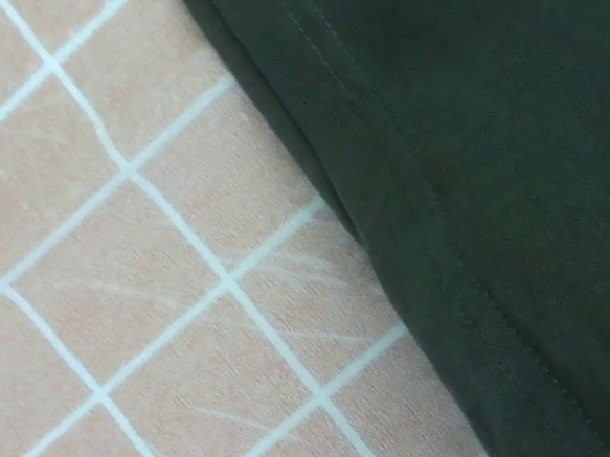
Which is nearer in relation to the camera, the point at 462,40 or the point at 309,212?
the point at 462,40

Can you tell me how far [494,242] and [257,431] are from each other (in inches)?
3.49

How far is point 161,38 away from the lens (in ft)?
0.851

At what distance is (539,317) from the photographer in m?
0.200

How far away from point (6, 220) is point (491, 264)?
0.458 ft

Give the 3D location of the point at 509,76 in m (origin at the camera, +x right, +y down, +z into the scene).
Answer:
(0.047, -0.035, 0.214)

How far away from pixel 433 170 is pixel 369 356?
0.056 m

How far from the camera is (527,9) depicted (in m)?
0.213

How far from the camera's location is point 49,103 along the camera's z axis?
269 millimetres

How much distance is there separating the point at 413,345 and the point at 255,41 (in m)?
0.087

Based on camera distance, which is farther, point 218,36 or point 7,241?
point 7,241

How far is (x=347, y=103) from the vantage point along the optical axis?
0.229 meters

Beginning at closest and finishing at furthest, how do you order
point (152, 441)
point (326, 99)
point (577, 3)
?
point (577, 3), point (326, 99), point (152, 441)

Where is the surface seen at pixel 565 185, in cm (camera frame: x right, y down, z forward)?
(5.7, -1.0, 20.3)

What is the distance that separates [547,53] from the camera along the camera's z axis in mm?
210

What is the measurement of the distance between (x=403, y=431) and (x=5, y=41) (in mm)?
151

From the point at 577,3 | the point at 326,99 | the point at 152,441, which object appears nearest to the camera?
the point at 577,3

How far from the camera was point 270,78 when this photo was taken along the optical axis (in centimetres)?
23.8

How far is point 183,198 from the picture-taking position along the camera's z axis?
0.850ft

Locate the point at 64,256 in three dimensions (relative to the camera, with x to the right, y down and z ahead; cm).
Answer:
(-6.5, 0.8, 27.0)

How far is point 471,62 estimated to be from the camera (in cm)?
21.8

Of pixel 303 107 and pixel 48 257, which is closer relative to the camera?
pixel 303 107

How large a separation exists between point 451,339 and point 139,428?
0.323ft
